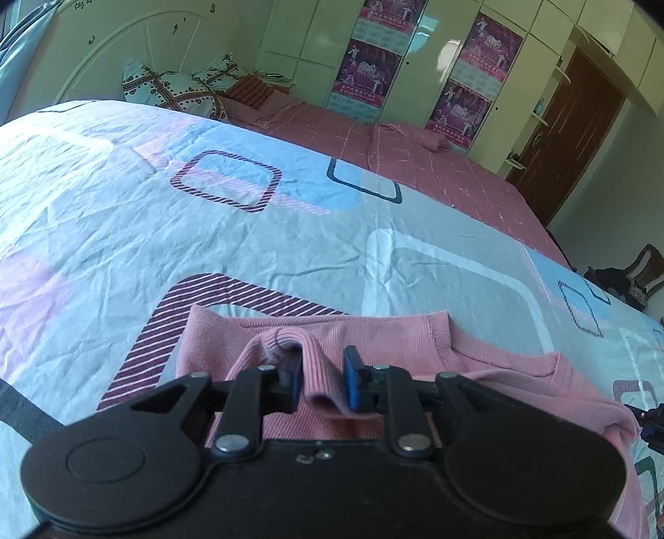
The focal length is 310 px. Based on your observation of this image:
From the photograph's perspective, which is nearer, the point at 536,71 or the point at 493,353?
the point at 493,353

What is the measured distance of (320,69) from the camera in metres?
1.825

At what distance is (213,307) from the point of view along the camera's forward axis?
20.0 centimetres

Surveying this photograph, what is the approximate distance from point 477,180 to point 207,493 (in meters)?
1.660

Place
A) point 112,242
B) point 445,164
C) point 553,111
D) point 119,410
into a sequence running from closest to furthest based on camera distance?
point 119,410 → point 112,242 → point 445,164 → point 553,111

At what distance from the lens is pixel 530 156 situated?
7.681ft

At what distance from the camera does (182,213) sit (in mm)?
249

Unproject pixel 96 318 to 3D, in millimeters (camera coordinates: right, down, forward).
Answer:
(-147, 24, 157)

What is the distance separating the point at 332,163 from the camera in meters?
0.407

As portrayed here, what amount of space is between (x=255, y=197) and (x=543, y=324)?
37.1 centimetres

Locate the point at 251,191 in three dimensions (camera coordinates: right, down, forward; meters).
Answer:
(-0.075, -0.093, 0.303)

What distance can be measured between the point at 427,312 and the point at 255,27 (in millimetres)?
2110

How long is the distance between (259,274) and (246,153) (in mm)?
205

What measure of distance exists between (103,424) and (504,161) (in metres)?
2.710

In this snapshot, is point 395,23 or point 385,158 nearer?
point 385,158

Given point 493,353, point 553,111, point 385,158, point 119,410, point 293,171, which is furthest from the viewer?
point 553,111

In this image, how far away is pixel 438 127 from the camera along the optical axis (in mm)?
1993

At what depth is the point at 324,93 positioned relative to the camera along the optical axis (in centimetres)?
195.0

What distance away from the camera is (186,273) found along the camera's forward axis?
210 mm

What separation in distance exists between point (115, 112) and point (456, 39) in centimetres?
220.4

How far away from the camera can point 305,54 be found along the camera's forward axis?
1.755 m

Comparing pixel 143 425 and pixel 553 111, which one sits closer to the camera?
pixel 143 425

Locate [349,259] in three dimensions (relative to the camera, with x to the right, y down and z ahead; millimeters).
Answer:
(22, -20, 277)
